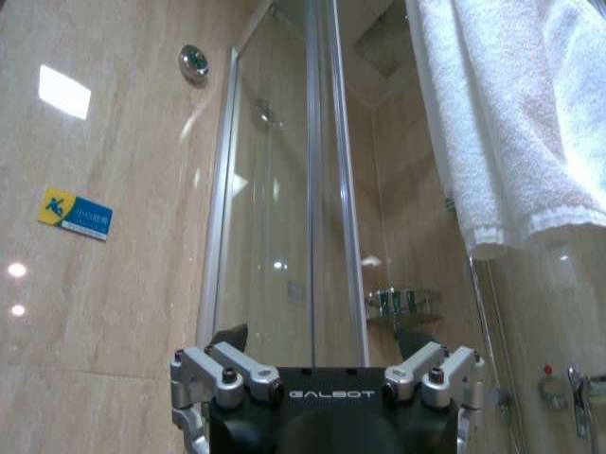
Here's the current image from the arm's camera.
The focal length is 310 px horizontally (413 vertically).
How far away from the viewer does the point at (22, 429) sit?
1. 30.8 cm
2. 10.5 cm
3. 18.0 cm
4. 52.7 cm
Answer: 4
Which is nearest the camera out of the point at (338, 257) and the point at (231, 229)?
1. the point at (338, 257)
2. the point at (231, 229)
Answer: 1
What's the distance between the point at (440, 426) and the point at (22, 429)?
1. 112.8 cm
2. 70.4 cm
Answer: 2
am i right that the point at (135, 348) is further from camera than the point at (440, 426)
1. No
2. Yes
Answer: 2
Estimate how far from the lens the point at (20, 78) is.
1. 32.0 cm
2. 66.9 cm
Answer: 2
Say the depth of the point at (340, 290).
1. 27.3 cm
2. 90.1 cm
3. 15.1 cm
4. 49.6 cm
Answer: 4
